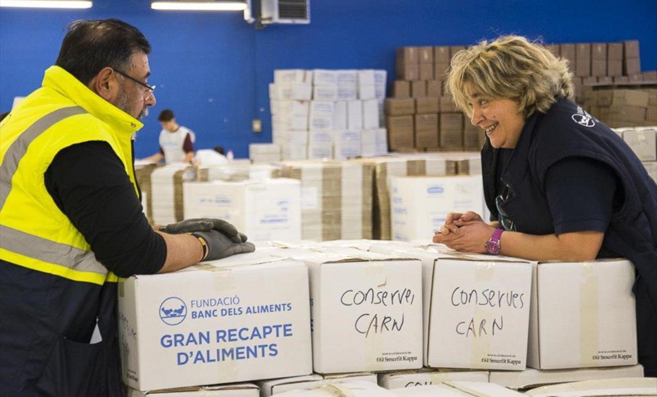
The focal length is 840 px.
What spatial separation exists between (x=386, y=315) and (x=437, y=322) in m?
0.16

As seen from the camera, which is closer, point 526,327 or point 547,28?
point 526,327

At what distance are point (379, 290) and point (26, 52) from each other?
1147cm

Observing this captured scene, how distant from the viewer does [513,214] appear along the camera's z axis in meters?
2.83

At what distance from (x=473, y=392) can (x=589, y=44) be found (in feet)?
42.5

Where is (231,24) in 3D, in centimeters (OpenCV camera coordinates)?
(-156, -279, 1345)

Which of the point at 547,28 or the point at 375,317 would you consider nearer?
the point at 375,317

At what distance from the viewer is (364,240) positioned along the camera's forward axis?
10.9 feet

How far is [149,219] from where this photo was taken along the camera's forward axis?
6.05m

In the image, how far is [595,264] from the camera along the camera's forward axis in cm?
257

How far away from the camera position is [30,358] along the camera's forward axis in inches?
91.5

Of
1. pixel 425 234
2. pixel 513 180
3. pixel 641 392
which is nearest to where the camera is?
pixel 641 392

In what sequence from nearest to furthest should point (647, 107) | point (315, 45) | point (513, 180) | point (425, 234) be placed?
1. point (513, 180)
2. point (425, 234)
3. point (647, 107)
4. point (315, 45)

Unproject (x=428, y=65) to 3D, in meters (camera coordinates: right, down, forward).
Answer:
(1.61, -2.14, 13.48)

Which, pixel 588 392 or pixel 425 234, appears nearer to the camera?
pixel 588 392

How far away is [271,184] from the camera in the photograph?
5.80m

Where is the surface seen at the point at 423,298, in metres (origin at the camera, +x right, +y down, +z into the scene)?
(0.29, 0.31, 2.57)

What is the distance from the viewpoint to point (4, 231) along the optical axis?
233 cm

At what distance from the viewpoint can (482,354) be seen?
2.54m

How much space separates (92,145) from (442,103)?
36.5ft

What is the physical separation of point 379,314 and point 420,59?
11.4m

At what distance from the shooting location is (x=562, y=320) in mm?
2568

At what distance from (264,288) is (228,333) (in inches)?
6.4
